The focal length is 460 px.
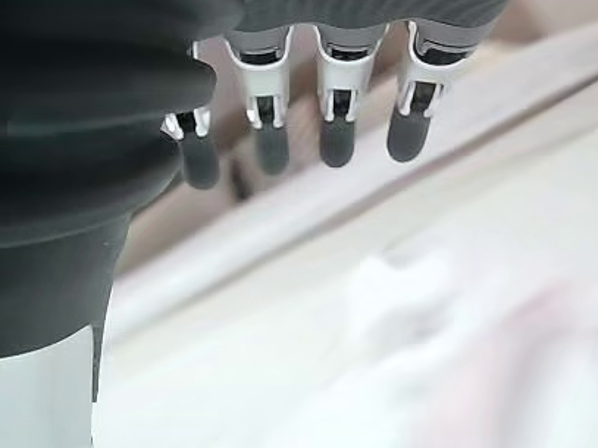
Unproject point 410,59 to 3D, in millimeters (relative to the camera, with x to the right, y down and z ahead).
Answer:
(33, -49, 142)

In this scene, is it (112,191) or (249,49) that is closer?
(112,191)

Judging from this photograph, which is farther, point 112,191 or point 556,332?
point 556,332

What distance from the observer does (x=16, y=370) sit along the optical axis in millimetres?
62

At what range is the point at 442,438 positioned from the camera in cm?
17.4

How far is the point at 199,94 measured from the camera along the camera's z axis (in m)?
0.063

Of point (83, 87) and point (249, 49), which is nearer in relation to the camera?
point (83, 87)

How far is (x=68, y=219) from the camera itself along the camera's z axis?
0.054m

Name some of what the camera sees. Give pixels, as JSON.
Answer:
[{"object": "white cloth", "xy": [548, 389]}]

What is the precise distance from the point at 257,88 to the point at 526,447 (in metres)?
0.153

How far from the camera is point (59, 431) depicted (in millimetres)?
72

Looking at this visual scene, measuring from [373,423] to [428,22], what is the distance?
0.495ft

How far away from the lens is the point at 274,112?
16.9 centimetres

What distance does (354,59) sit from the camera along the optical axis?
0.491 feet

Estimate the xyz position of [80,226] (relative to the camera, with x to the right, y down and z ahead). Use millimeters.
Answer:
(-27, 0, 57)

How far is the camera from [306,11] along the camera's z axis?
8.8 cm

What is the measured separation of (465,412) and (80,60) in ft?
0.583
